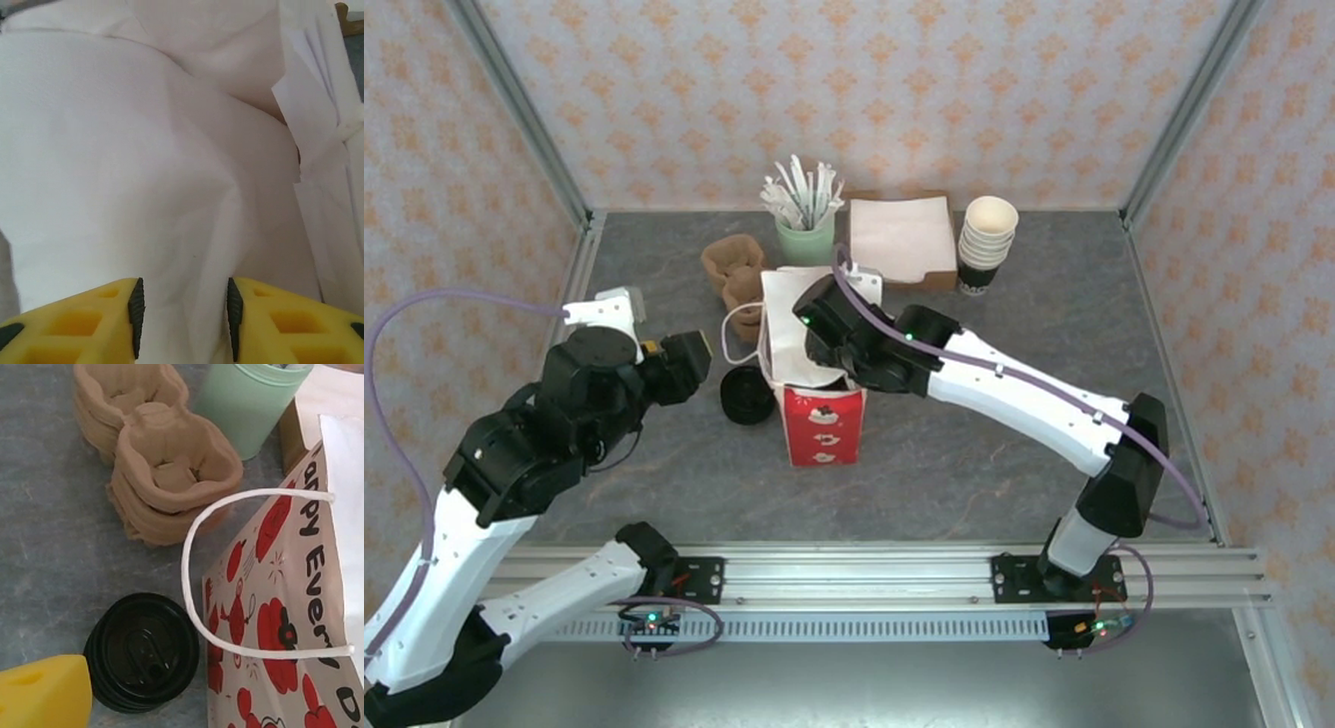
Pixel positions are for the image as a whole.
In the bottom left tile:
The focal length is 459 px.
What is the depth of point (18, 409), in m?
0.52
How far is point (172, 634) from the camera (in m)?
0.40
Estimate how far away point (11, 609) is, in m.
0.41
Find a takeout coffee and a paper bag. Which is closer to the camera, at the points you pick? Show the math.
Takeout coffee: at (144, 649), depth: about 38.5 cm
Paper bag: at (291, 635), depth: about 24.9 cm
Depths: 24.9 < 38.5
Closer: paper bag
